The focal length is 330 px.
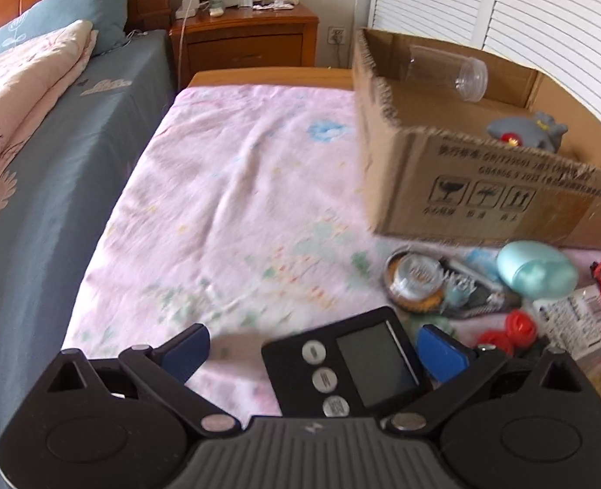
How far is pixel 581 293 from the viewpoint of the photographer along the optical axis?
15.7 cm

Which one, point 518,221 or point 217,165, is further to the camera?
point 217,165

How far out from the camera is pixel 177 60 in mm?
868

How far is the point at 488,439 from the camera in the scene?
47mm

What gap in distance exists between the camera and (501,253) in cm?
17.0

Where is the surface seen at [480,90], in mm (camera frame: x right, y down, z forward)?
(193, -168, 284)

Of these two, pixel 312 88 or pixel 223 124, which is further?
pixel 312 88

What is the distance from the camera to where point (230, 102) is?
0.302m

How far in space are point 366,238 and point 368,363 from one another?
0.081 meters

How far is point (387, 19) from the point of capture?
1043 mm

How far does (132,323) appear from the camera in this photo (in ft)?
0.508

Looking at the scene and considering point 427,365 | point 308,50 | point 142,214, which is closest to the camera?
point 427,365

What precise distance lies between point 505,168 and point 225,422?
0.168m

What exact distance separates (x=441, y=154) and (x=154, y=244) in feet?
0.564

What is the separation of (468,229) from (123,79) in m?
0.753

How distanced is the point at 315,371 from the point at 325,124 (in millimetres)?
216

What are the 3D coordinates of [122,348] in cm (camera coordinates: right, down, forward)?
(-9.4, 5.4, 14.6)

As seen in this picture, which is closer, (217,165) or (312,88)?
(217,165)

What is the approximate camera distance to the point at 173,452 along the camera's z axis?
48 mm

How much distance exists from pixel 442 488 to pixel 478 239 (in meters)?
0.181

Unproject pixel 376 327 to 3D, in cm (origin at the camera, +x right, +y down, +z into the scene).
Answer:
(3.6, 4.0, 14.8)

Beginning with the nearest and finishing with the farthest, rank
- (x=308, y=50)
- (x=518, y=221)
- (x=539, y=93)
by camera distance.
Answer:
(x=518, y=221) → (x=539, y=93) → (x=308, y=50)

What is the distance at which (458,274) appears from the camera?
17.0 centimetres
